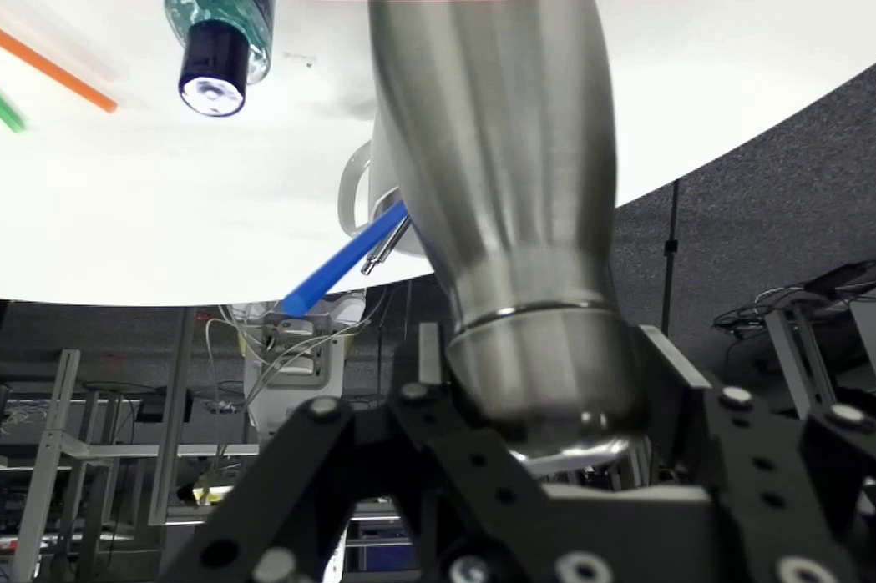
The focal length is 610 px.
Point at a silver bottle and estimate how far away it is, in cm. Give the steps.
Pixel: (508, 208)
Opposite edges: (412, 222), (614, 201)
Size in pixels = sqrt((614 - 412)^2 + (222 - 201)^2) = 203 px
Actual size: about 5.2 cm
Depth = focal length * actual size / size in pixels = 610 * 5.2 / 203 = 15.6 cm
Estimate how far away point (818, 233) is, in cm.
233.7
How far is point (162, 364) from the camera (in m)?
4.352
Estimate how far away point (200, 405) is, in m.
4.615
